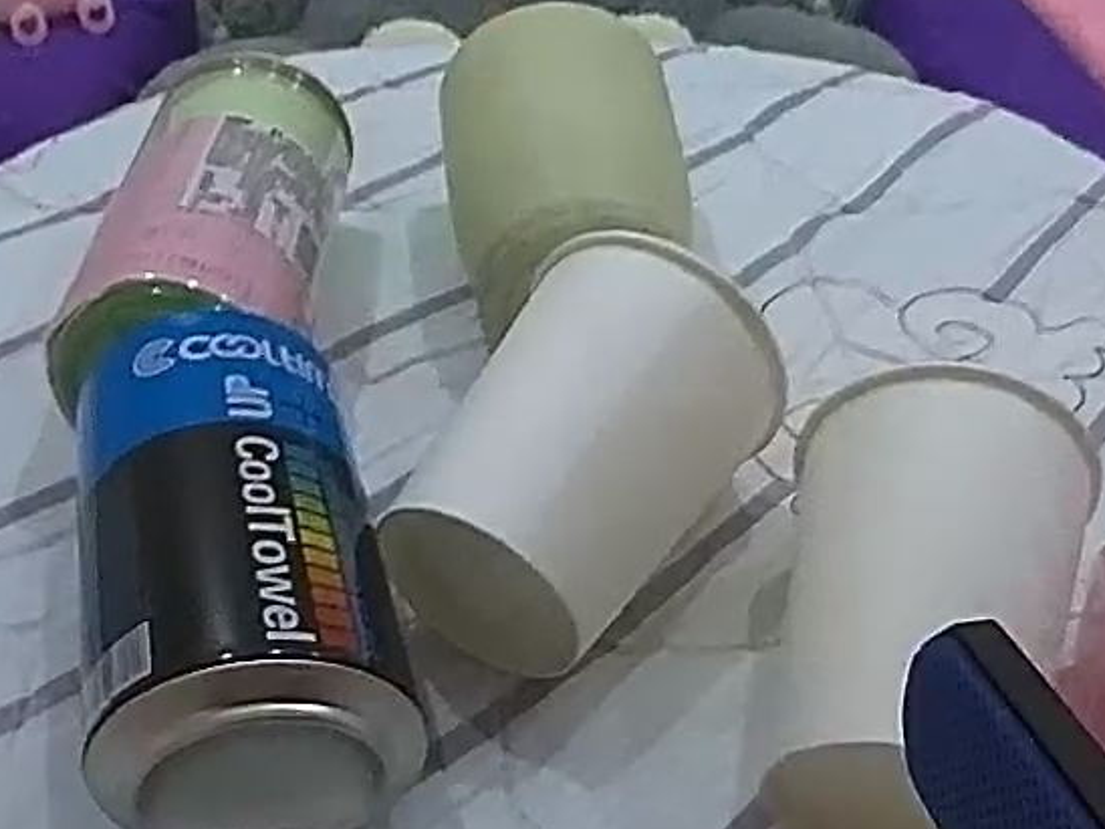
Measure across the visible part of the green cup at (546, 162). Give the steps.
Real size ≈ 7.2 cm
Edges: (448, 189), (678, 128)
Size in the image = √((678 - 448)² + (189 - 128)²) = 238 px
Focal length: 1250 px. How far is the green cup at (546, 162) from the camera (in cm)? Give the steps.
Distance from the camera = focal length · real size / size in the image = 1250 · 7.2 / 238 = 37.8 cm
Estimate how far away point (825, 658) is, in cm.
21.4
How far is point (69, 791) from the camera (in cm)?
24.2
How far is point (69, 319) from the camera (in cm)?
30.0
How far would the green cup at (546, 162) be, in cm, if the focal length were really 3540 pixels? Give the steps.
Distance from the camera = focal length · real size / size in the image = 3540 · 7.2 / 238 = 107.1 cm
